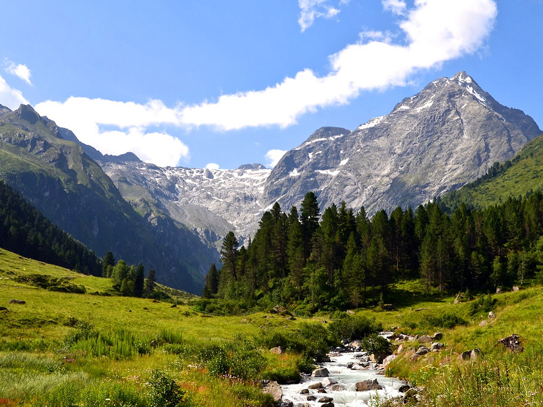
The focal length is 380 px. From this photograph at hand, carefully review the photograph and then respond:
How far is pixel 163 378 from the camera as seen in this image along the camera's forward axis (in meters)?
18.1

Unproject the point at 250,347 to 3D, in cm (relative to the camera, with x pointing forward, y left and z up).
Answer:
(3419, 176, -1310)

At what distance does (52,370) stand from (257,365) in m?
12.6

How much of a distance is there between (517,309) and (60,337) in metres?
41.1

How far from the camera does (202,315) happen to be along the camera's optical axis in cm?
7147

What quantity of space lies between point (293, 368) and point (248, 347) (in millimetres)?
4897

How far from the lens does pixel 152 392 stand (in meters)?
17.3

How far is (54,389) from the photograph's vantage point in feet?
55.6

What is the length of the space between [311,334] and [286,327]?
7329 mm

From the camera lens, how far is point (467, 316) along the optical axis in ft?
161

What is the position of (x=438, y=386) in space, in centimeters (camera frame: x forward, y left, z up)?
(1450, -681, -743)

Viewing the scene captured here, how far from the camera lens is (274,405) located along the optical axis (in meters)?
21.0

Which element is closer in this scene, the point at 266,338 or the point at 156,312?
the point at 266,338

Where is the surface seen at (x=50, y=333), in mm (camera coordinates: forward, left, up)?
(37251, 20264, -12212)

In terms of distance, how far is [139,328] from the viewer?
144 ft

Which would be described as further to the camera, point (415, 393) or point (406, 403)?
point (415, 393)

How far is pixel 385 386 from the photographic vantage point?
25205 millimetres

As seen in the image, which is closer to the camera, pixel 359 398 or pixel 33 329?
pixel 359 398

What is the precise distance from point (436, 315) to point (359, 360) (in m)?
24.2

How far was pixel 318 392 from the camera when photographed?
81.9ft

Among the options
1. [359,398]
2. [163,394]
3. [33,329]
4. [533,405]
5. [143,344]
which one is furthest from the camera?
[33,329]

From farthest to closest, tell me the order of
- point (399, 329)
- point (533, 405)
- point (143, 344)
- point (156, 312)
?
point (156, 312), point (399, 329), point (143, 344), point (533, 405)

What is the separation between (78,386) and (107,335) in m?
16.4
